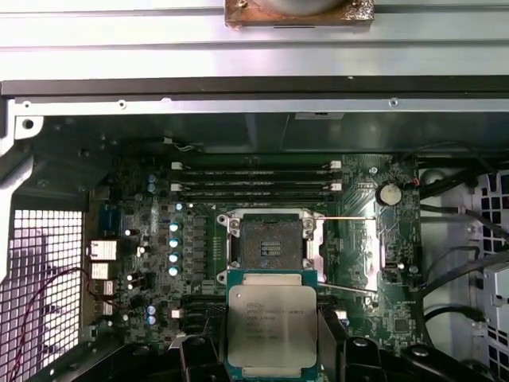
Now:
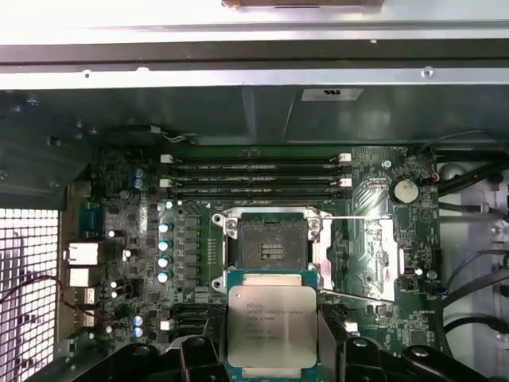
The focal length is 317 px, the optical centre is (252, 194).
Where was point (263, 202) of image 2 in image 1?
[263, 204]
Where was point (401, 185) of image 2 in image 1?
[386, 189]
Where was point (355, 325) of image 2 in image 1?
[344, 313]
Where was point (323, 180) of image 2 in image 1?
[316, 184]
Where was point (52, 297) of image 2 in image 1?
[77, 288]
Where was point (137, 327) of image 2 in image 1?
[150, 316]
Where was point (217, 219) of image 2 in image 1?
[222, 219]
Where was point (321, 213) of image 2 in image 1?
[315, 214]
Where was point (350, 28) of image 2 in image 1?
[332, 66]
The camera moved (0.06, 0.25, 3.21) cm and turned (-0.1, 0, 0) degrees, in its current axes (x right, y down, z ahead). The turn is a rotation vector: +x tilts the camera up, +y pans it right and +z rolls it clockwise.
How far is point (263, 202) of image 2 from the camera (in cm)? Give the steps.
Same point in image 1: (263, 204)
Lens distortion: small
Without the rotation = (263, 204) rotated by (0.1, 0, 0) degrees = (263, 203)
Shift in y = 203 − 202 = 1 px, too small to triangulate
Depth by eye ≈ 27.2 cm
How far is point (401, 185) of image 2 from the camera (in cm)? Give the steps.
Same point in image 1: (386, 189)
Lens distortion: small
Without the rotation = (386, 189) rotated by (0.1, 0, 0) degrees = (386, 188)
Shift in x = 386 − 401 = -15 px
Pixels from centre = 386 − 252 = 134 px
Depth = (focal length × move right − pixels from centre × move ahead) ÷ shift = (317 × 0.06 − 134 × 3.21) ÷ (-15) = (19.02 − 430.14) ÷ (-15) = -411.12 ÷ (-15) = 27.4 cm
